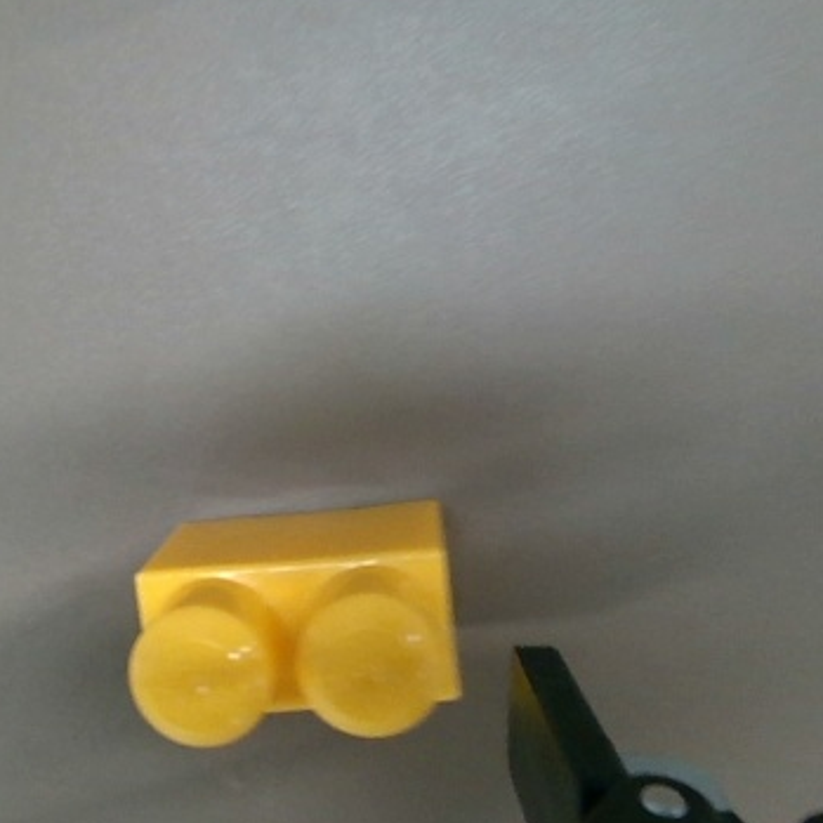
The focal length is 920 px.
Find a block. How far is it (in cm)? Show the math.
Pixel: (281, 614)
Opposite edges: (138, 643), (450, 614)
Size in pixels = √((450 - 138)² + (643 - 614)²) = 313 px
True size ≈ 6.0 cm
Distance = focal length · true size / size in pixels = 920 · 6.0 / 313 = 17.6 cm
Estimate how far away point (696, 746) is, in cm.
21.0
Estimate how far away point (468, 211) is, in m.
0.210
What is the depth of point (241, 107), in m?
0.213
